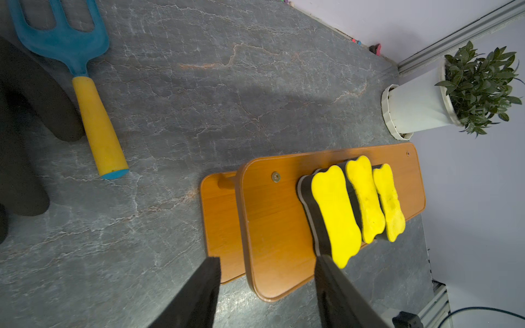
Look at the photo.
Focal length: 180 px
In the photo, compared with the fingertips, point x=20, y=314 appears lower.
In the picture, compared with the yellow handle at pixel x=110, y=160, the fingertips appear lower.
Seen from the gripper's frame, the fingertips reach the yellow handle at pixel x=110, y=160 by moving 15.6 cm left, 0.6 cm up and 10.5 cm forward.
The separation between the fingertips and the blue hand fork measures 28.0 cm.
